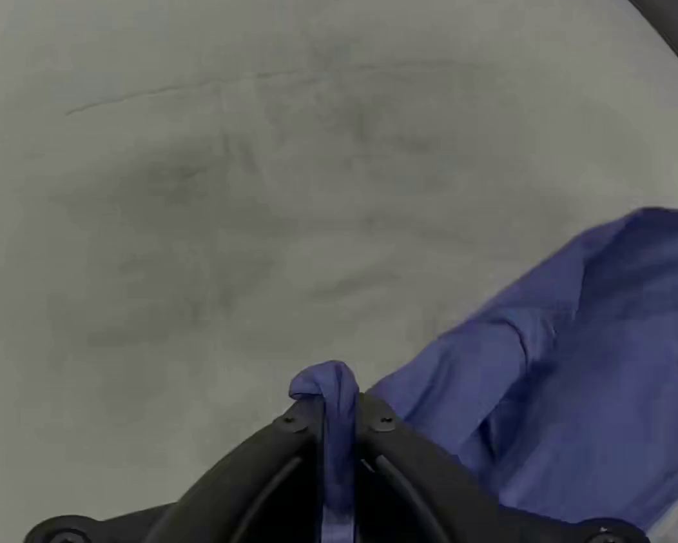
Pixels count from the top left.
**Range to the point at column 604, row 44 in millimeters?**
497 millimetres.

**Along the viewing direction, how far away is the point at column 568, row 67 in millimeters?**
422 millimetres.

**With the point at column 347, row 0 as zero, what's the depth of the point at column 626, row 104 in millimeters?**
61 millimetres.

